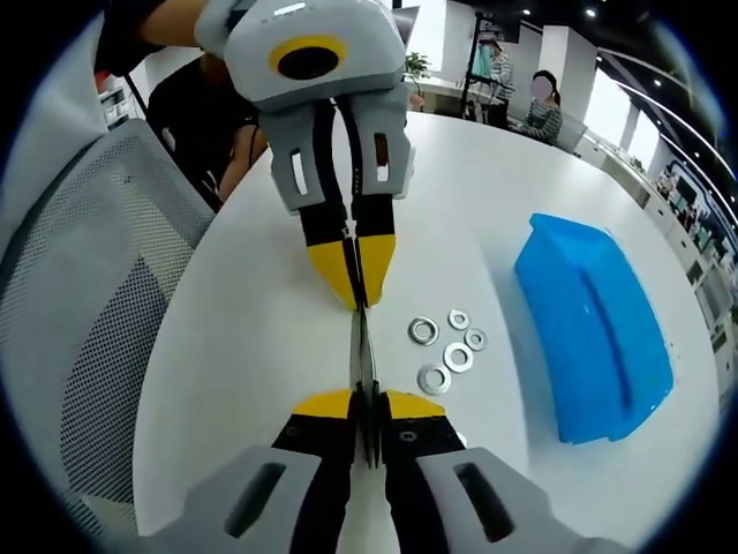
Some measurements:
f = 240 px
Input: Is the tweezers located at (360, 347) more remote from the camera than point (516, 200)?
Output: No
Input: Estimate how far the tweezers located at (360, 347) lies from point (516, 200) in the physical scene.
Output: Approximately 10.7 inches
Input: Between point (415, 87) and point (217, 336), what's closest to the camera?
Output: Point (217, 336)
